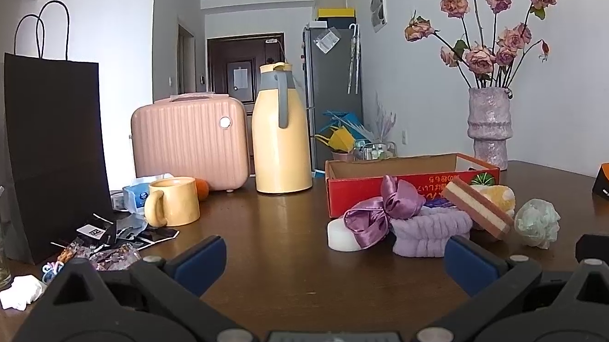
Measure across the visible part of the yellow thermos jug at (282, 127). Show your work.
Actual size ≈ 13.3 cm
Edges: (252, 130), (307, 125)
Apparent size = √((307 − 252)² + (130 − 125)²) = 55 px
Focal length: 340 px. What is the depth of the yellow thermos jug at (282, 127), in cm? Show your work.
Depth = focal length × actual size ÷ apparent size = 340 × 13.3 ÷ 55 = 82.2 cm
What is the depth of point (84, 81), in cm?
51.4
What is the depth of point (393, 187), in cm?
42.7
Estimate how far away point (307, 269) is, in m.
0.404
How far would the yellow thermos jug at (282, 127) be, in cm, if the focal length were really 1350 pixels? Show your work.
Depth = focal length × actual size ÷ apparent size = 1350 × 13.3 ÷ 55 = 326.5 cm
